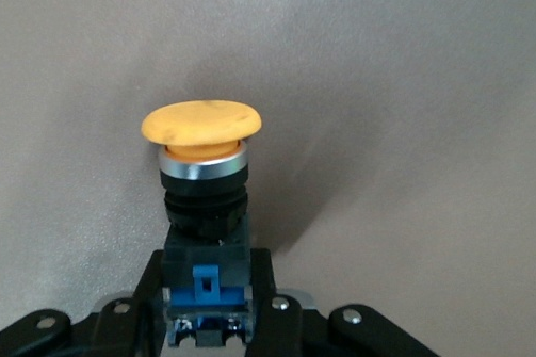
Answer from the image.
Let me know the length of the yellow-capped button at (200, 129). I need it in millimetres.
Answer: 36
